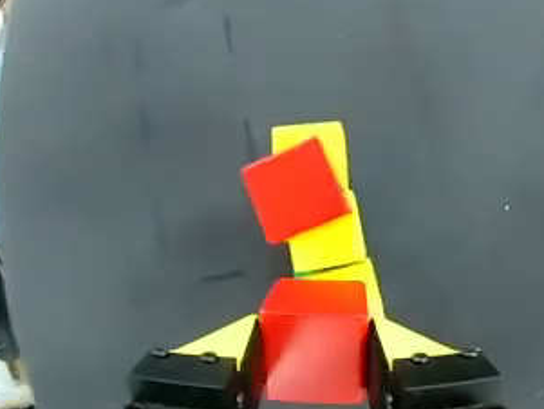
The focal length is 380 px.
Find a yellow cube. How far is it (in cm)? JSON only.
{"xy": [364, 266], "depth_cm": 15.6}
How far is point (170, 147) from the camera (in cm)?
27.3
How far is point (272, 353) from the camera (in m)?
0.103
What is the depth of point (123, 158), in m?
0.279
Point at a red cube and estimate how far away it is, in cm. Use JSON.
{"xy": [291, 185], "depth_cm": 13.3}
